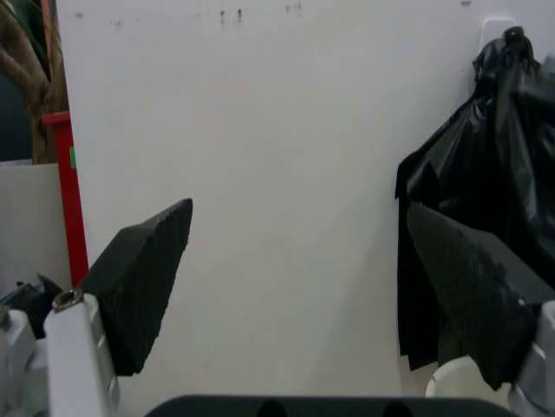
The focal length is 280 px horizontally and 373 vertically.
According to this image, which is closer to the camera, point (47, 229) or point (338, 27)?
point (338, 27)

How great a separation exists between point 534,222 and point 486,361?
1.539ft

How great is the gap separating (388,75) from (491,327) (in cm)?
47.0

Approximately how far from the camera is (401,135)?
1.632 feet

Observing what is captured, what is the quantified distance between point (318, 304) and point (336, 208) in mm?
145

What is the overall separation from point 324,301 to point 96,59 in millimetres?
544

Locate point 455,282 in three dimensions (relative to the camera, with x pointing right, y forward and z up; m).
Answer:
(0.061, 0.096, -0.018)

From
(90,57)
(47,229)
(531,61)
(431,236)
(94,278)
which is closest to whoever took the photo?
(94,278)

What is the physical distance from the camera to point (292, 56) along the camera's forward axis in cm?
49.2

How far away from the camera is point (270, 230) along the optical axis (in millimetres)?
536

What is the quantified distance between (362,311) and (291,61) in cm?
37.3

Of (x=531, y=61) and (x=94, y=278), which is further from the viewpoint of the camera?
(x=531, y=61)

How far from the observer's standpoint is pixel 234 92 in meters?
0.506

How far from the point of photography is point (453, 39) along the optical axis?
47.2 centimetres

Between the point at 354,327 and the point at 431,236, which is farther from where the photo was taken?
the point at 354,327

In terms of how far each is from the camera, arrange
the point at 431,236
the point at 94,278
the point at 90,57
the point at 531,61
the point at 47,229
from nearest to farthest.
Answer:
the point at 94,278
the point at 431,236
the point at 531,61
the point at 90,57
the point at 47,229

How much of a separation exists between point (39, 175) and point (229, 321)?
0.604 meters

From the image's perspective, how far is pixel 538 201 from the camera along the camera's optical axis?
42.0 centimetres

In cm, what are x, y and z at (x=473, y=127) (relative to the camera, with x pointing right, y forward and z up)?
(31.3, 44.6, 10.1)

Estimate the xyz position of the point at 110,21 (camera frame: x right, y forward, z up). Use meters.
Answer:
(-0.300, 0.501, 0.256)

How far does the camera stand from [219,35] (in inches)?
19.46

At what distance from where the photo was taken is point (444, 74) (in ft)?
1.574

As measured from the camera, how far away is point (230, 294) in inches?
21.98
